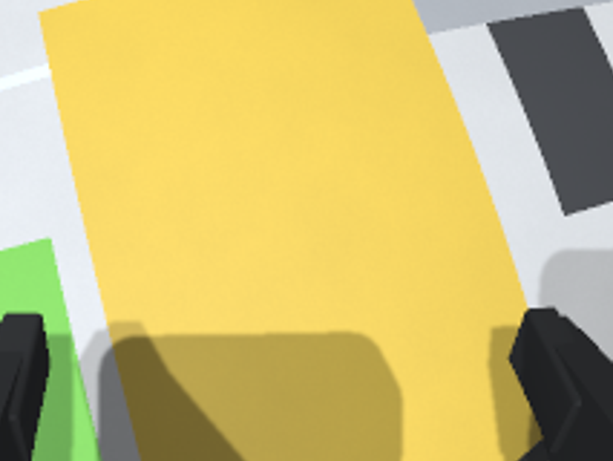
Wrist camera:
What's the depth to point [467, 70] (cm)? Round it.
Approximately 14cm

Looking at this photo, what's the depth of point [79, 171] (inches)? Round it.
Approximately 5in

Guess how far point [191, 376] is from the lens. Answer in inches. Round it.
Approximately 5in

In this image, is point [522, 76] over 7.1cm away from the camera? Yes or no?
Yes

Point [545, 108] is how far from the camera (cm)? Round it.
Approximately 14cm

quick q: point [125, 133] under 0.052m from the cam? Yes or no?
No

